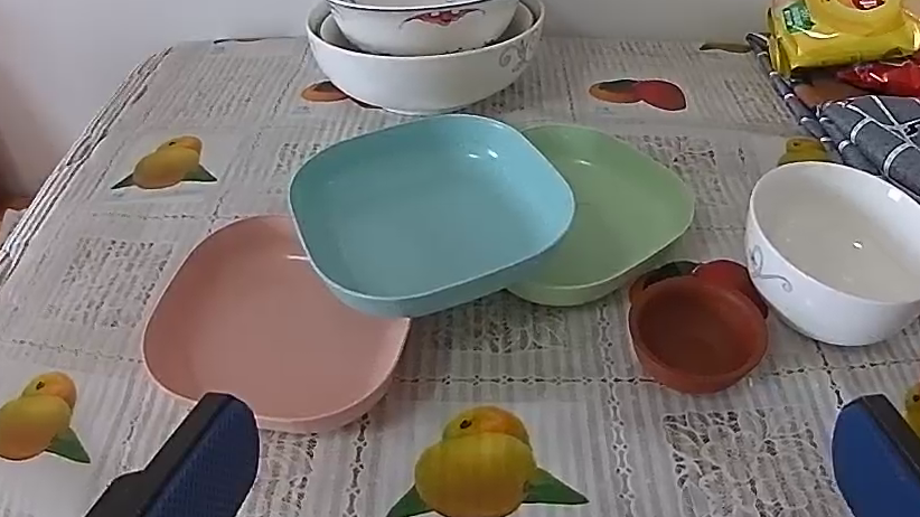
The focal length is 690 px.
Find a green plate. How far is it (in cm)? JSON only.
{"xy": [615, 210], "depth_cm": 45.2}
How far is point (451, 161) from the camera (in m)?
0.417
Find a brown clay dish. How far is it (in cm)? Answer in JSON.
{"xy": [700, 334], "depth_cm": 35.4}
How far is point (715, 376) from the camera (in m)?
0.310
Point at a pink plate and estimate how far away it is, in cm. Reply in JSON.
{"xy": [256, 334], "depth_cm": 34.4}
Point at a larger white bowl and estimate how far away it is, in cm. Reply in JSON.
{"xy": [425, 72], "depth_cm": 47.8}
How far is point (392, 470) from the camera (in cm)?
29.4
